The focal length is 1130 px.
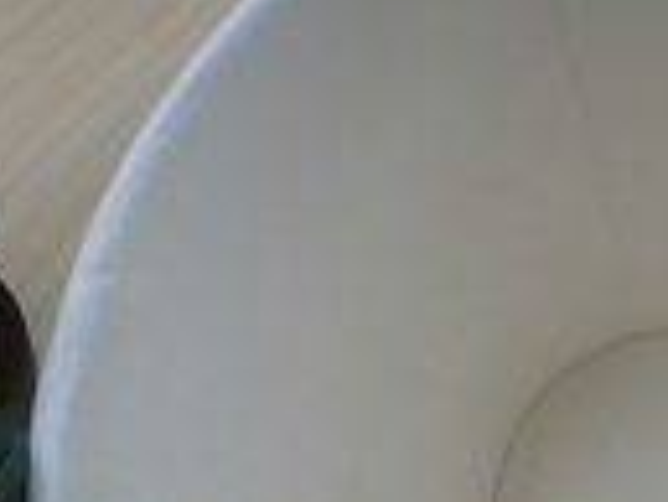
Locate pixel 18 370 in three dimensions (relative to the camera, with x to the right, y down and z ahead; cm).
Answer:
(-6.7, 2.6, 25.2)

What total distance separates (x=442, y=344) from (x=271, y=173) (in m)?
0.028

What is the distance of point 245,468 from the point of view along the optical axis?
9.4 cm

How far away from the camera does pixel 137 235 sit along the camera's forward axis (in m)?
0.088

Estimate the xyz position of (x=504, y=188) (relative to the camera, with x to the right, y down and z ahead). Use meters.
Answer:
(0.016, -0.006, 0.104)

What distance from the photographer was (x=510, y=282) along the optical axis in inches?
4.40

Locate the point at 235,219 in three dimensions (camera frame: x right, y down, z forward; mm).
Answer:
(-8, -2, 93)

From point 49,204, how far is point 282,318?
0.230 m

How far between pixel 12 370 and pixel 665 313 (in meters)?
0.169

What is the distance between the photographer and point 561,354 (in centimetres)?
12.3

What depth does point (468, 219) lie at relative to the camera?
4.13 inches

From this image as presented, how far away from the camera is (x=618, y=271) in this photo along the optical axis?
0.372 ft

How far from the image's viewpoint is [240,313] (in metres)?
0.094

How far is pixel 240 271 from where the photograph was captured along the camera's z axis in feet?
0.308

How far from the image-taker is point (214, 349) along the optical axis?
9.2cm
